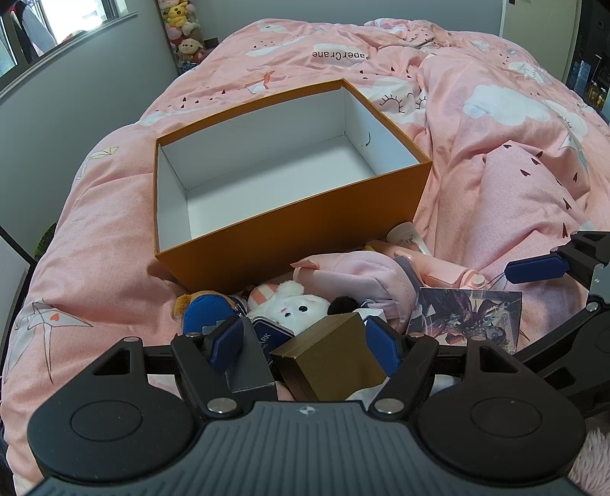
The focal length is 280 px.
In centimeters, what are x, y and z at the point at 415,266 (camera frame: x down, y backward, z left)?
(1.1, -28.1, -11.4)

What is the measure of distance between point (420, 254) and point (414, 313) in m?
0.101

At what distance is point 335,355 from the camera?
7.01 inches

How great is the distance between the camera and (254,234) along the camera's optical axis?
27.0 cm

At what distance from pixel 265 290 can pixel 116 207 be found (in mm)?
228

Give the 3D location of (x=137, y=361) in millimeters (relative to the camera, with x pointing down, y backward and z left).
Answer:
(33, -74, 53)

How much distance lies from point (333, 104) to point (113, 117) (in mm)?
1631

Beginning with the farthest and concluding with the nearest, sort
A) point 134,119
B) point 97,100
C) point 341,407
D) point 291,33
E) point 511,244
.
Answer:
point 134,119 → point 97,100 → point 291,33 → point 511,244 → point 341,407

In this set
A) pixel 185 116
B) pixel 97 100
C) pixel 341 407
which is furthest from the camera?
pixel 97 100

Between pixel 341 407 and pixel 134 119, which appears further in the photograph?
pixel 134 119

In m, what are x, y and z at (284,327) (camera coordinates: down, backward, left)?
(0.059, -0.229, 0.017)

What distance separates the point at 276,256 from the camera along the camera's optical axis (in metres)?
0.313

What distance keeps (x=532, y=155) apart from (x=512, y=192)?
9.6 cm

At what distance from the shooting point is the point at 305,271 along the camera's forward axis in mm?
280

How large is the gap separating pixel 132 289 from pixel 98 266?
0.161 ft

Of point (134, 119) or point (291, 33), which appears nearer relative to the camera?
point (291, 33)

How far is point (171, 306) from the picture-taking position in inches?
11.33

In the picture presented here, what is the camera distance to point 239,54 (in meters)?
0.824

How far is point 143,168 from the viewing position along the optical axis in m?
0.394

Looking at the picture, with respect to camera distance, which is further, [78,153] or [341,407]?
[78,153]

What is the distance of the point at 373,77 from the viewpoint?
1.718ft

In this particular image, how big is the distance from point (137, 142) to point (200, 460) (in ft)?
1.709

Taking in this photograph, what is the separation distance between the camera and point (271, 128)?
1.354ft
